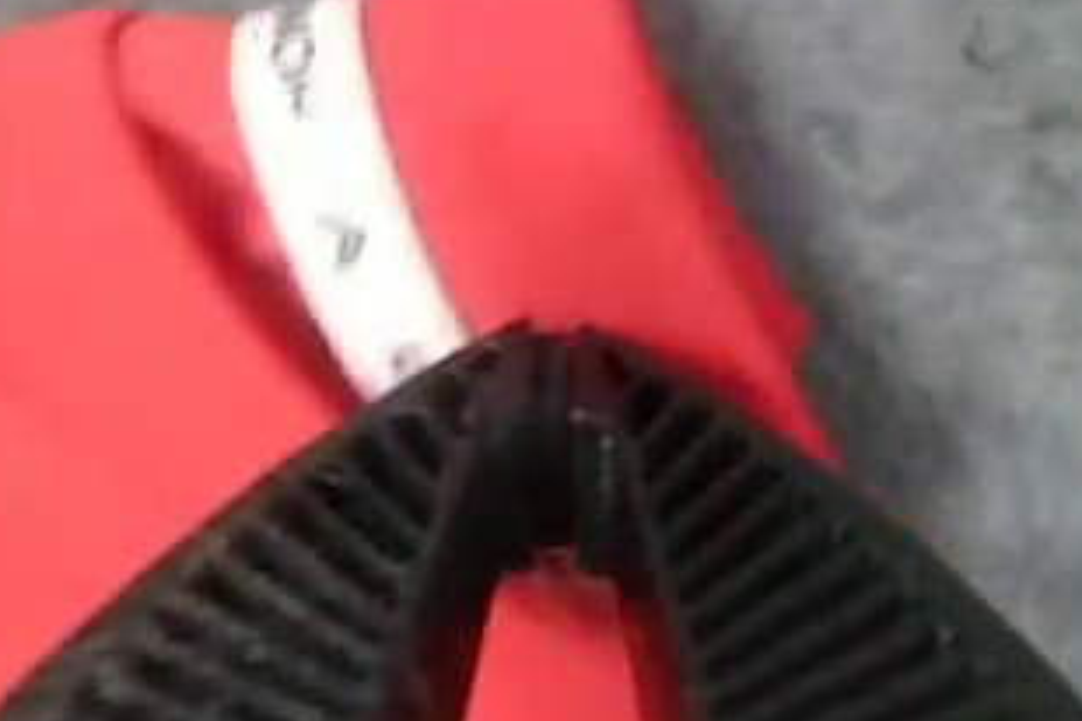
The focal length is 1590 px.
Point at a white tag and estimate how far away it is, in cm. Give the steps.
Pixel: (334, 194)
Opposite edges: (269, 217), (397, 178)
Size in pixels = √((397 − 269)² + (217 − 178)²) = 134 px
Real size ≈ 1.1 cm
Distance from the camera = focal length × real size ÷ size in pixels = 1590 × 1.1 ÷ 134 = 13.1 cm
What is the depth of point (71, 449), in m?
0.140
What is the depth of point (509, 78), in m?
0.127
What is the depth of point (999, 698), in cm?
9.1
